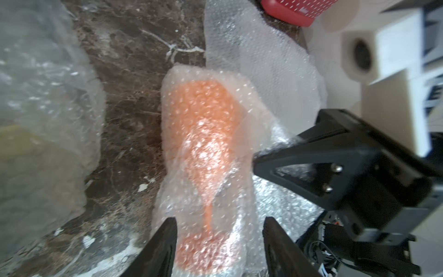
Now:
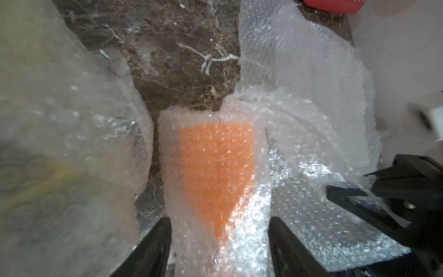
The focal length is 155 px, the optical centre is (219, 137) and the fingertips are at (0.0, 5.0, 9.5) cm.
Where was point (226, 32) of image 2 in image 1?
[192, 26]
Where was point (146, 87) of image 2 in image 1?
[104, 68]
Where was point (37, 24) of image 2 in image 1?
out of view
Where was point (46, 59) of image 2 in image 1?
out of view
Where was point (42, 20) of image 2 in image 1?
out of view
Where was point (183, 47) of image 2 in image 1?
[146, 33]
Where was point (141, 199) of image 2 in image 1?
[95, 185]
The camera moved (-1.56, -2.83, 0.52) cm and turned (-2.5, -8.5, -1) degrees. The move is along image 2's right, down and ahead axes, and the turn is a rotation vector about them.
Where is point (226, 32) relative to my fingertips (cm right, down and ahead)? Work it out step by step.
Same point in image 1: (192, 26)
Lens distortion: small
With the camera's turn undone = (192, 26) rotated by (2.5, 8.5, 1) degrees = (217, 17)
Shift in y = 17 - 32 = -15 px
Pixels from centre = 17 - 137 = -120 px
Depth = (focal length × move down - pixels from centre × move ahead) / shift = (155 × (-2.83) - (-120) × 0.52) / (-15) = (-438.65 - (-62.4)) / (-15) = -376.25 / (-15) = 25.1 cm
Right of the camera ≈ 1.2 cm
Down from the camera ≈ -15.9 cm
Offset = (right, down, depth) - fingertips = (1.2, -15.9, 25.1) - (0.0, 5.0, 9.5) = (1.2, -20.9, 15.6) cm
Is that point where the fingertips would close? no
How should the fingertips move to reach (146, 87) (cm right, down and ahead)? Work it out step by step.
Same point in image 1: (104, 68)
Lens distortion: small
With the camera's turn undone = (104, 68) rotated by (2.5, 8.5, 1) degrees = (136, 65)
Shift in y = 65 - 87 = -22 px
Pixels from centre = 65 - 137 = -72 px
Depth = (focal length × move down - pixels from centre × move ahead) / shift = (155 × (-2.83) - (-72) × 0.52) / (-22) = (-438.65 - (-37.44)) / (-22) = -401.21 / (-22) = 18.2 cm
Right of the camera ≈ -8.5 cm
Down from the camera ≈ -5.6 cm
Offset = (right, down, depth) - fingertips = (-8.5, -5.6, 18.2) - (0.0, 5.0, 9.5) = (-8.5, -10.6, 8.7) cm
Is that point where the fingertips would close? no
